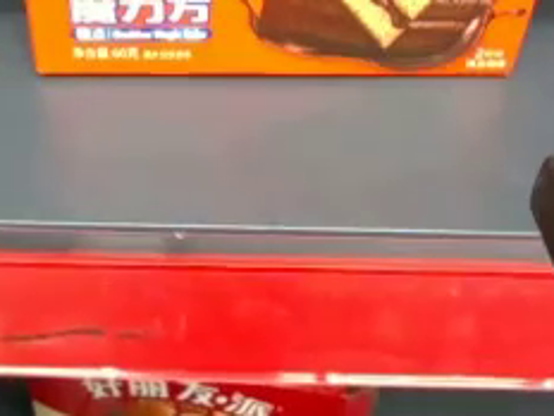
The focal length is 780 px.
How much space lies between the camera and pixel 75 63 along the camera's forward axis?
0.294 meters

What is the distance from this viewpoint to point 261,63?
0.978 ft

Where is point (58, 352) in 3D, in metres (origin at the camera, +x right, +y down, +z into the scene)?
(-0.070, 0.046, 0.243)

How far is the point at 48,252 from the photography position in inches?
9.27

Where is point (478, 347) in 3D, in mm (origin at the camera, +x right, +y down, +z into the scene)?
(61, 43, 249)

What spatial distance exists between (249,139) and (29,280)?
91mm

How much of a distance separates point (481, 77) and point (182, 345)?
0.507ft

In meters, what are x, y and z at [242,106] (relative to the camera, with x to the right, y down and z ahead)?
(-0.014, -0.038, 0.290)

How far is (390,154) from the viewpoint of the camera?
0.897 feet

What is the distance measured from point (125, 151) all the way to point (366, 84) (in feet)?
0.321

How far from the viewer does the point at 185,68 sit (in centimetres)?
29.7

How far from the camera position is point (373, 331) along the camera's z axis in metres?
0.245

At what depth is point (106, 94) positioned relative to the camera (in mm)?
290

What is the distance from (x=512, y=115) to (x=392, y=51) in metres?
0.049

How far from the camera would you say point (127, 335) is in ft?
0.793

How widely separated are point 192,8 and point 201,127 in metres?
0.045

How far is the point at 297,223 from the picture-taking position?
245 millimetres
